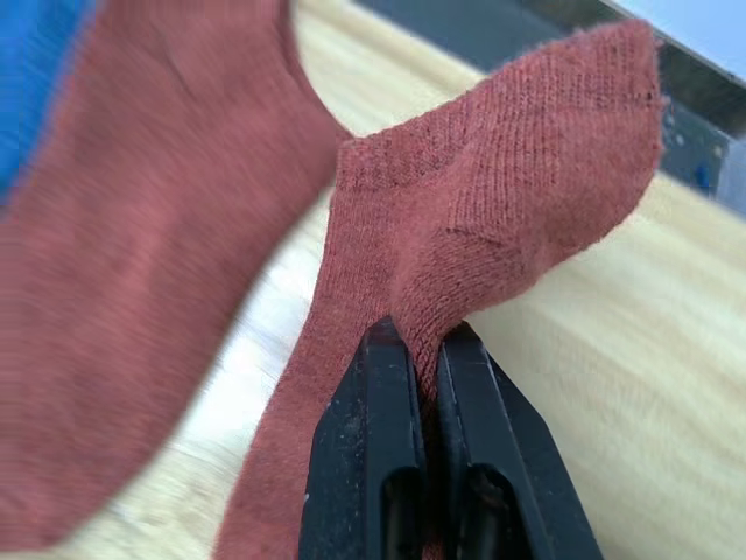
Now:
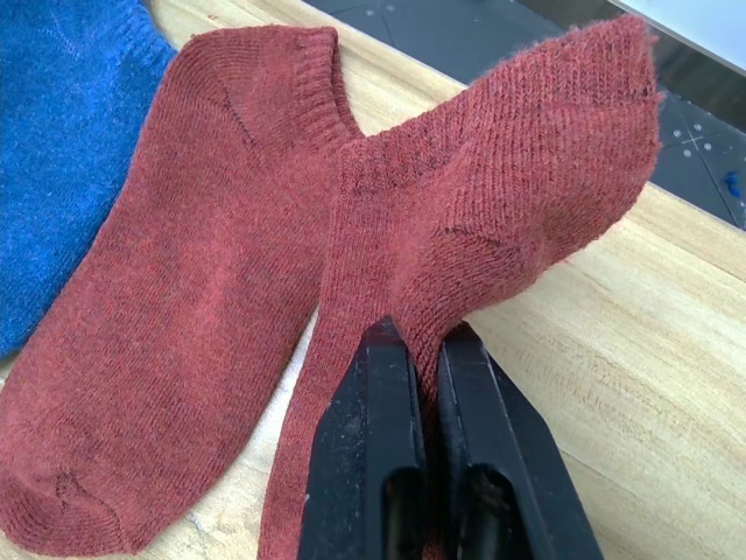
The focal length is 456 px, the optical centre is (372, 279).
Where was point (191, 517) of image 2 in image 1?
[113, 508]
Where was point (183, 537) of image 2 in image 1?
[103, 530]
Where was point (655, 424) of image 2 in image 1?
[620, 402]
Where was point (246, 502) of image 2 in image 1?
[178, 490]
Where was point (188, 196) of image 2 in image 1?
[116, 153]
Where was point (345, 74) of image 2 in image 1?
[295, 27]
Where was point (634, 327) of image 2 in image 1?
[600, 301]
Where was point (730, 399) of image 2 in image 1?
[696, 376]
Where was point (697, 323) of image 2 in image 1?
[665, 297]
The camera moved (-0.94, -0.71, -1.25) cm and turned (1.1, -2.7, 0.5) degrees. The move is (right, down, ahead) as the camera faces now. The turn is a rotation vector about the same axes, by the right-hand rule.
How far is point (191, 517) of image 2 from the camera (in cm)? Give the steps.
In image 1: (113, 508)
Lens distortion: small
With the camera's turn undone = (113, 508) rotated by (-1.1, 2.7, -0.5) degrees = (140, 515)
Shift in x = 140 - 191 = -51 px
Pixels from centre = 140 - 372 = -232 px
Depth = (focal length * move right - pixels from centre * move ahead) / shift = (456 * (-0.94) - (-232) * (-1.25)) / (-51) = (-428.64 - 290) / (-51) = -718.64 / (-51) = 14.1 cm
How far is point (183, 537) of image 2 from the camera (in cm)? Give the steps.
In image 1: (103, 530)
Lens distortion: small
With the camera's turn undone = (103, 530) rotated by (-1.1, 2.7, -0.5) degrees = (131, 537)
Shift in x = 131 - 183 = -52 px
Pixels from centre = 131 - 372 = -241 px
Depth = (focal length * move right - pixels from centre * move ahead) / shift = (456 * (-0.94) - (-241) * (-1.25)) / (-52) = (-428.64 - 301.25) / (-52) = -729.89 / (-52) = 14.0 cm
